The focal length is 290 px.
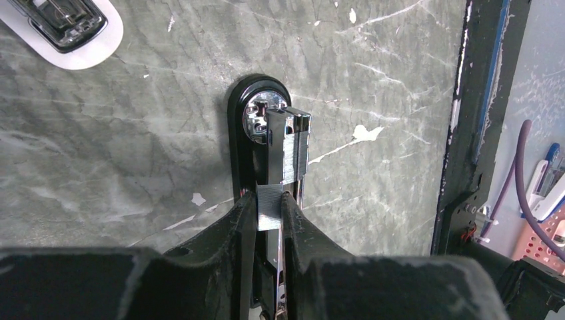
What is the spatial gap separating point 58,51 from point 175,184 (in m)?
0.073

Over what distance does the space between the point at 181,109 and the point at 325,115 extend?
93 millimetres

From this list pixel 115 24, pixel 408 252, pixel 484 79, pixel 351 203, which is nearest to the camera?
pixel 115 24

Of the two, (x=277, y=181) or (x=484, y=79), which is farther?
(x=484, y=79)

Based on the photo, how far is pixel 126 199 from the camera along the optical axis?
13.5 cm

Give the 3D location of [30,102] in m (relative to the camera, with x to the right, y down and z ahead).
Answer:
(-0.092, -0.022, 0.105)

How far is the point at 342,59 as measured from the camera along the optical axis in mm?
182

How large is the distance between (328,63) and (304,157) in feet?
0.226

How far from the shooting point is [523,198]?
0.323 meters

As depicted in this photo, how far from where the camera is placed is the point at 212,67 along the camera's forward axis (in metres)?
0.138

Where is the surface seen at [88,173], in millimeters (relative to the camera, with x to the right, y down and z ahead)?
(-83, 5, 122)

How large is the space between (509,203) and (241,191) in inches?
20.72

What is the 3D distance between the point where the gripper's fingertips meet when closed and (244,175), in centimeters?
1.8

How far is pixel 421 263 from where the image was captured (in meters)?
0.033

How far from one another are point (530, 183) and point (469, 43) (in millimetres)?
416

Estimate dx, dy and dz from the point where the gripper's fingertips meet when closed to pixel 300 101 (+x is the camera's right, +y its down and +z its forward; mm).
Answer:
(18, -54, 24)

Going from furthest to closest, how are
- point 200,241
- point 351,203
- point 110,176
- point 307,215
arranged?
point 351,203, point 307,215, point 110,176, point 200,241

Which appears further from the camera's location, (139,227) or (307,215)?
(307,215)

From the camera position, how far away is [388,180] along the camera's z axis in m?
0.257

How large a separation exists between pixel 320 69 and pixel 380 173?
0.114m

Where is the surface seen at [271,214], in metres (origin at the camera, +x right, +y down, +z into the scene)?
(-0.005, 0.026, 0.145)

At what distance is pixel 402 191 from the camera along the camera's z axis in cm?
27.8

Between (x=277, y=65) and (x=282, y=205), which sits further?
(x=277, y=65)

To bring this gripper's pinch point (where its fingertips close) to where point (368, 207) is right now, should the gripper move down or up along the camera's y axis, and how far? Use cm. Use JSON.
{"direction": "down", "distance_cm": 2.2}

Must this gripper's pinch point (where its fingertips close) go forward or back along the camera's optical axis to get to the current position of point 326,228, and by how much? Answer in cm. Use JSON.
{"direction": "forward", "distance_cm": 7.9}

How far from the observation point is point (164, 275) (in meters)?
0.040

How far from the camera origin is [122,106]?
0.122 m
